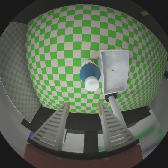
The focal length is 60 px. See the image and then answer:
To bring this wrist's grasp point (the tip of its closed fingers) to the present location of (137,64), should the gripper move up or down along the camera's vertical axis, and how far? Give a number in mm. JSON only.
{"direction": "up", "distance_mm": 159}

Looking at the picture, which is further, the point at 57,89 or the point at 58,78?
the point at 57,89

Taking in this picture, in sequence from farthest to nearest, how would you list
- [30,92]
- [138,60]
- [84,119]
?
1. [84,119]
2. [30,92]
3. [138,60]

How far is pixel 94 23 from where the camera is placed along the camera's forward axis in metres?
0.188

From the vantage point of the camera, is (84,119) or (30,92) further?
(84,119)

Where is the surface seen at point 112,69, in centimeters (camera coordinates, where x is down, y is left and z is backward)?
(-8.1, -16.2, -30.1)

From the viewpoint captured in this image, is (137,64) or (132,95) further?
(132,95)

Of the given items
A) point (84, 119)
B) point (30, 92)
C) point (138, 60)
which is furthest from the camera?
point (84, 119)

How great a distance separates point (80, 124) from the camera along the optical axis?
484 mm

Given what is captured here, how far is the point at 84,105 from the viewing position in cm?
44.9

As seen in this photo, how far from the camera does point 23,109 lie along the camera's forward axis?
27.8 centimetres

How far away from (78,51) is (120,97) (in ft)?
1.439

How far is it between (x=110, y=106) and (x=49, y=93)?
0.505 m

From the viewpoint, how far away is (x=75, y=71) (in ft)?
1.049

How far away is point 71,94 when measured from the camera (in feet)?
1.309

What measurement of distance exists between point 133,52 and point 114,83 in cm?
24.5

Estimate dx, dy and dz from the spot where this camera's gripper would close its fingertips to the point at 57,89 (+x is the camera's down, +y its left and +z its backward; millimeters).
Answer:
(7, 184, -302)

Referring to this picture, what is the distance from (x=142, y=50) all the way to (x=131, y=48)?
11.5 cm

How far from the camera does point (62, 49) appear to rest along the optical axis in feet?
0.860

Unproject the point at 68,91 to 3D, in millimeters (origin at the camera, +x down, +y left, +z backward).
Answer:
(49, 103, -389)

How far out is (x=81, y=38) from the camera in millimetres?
233

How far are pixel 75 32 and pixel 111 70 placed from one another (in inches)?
11.05

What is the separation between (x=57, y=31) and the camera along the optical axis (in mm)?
209

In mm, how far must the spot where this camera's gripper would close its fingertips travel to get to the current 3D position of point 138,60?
435

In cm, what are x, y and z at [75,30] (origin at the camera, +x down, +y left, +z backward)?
(-26.7, 4.4, -21.1)

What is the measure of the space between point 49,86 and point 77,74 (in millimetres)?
231

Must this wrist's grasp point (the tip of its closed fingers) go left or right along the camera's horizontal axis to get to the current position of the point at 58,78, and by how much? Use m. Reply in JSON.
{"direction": "left", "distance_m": 0.158}
